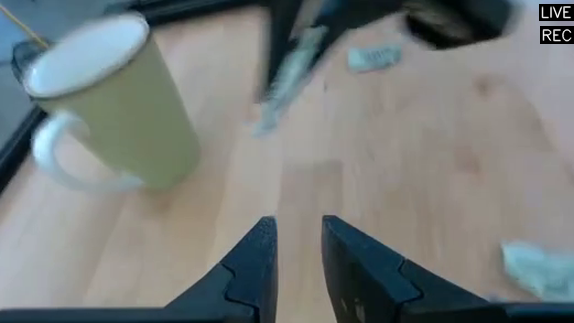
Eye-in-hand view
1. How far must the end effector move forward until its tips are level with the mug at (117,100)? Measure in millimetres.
138 mm.
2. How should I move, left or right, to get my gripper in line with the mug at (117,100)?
Left.
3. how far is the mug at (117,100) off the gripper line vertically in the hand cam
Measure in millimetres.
Up 15 mm.
